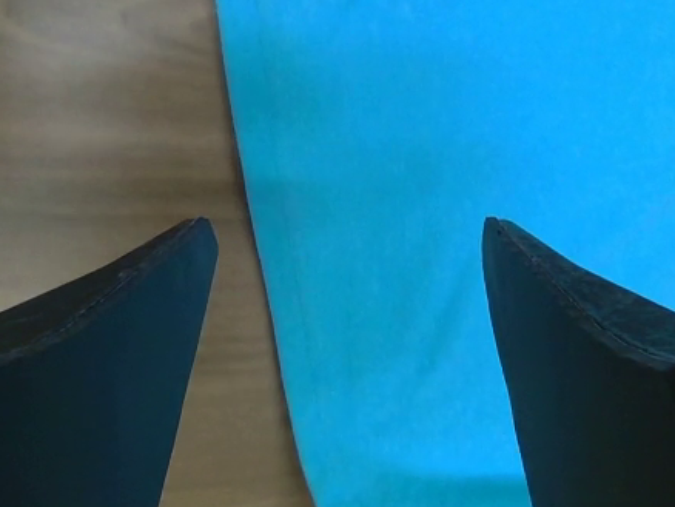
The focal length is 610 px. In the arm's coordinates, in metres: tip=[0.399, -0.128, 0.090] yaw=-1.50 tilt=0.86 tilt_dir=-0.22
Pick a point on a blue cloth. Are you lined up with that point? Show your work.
Blue cloth: pixel (624, 80)
Going straight down, the gripper lands at: (290, 196)
Offset right in the picture ≈ 0.144 m
Offset up in the picture ≈ 0.044 m
Picture right, in the arm's axes = (cos(yaw), sin(yaw)) = (cos(-1.50), sin(-1.50)) = (0.071, -0.997)
Picture up, in the arm's axes = (-sin(yaw), cos(yaw)) = (0.997, 0.071)
Move = offset right · picture right + offset up · picture up = 0.144 · (0.071, -0.997) + 0.044 · (0.997, 0.071) = (0.054, -0.140) m
New position = tip + move = (0.399, -0.128) + (0.054, -0.140) = (0.453, -0.268) m
Length of the move = √(0.054² + (-0.140)²) = 0.150 m
Lined up (within 0.02 m)? 0.150 ≥ 0.02, so no
